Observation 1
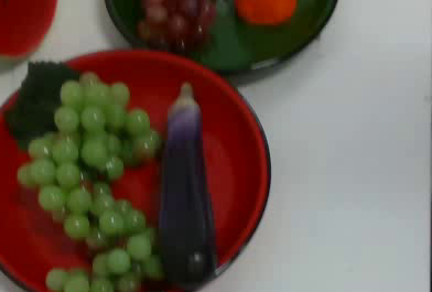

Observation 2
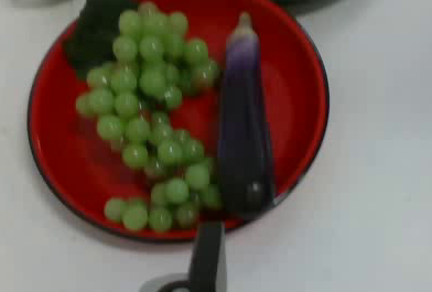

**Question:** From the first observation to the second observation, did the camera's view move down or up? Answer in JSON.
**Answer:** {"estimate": "down"}

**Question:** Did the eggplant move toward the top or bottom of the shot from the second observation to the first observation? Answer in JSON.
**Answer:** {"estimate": "bottom"}

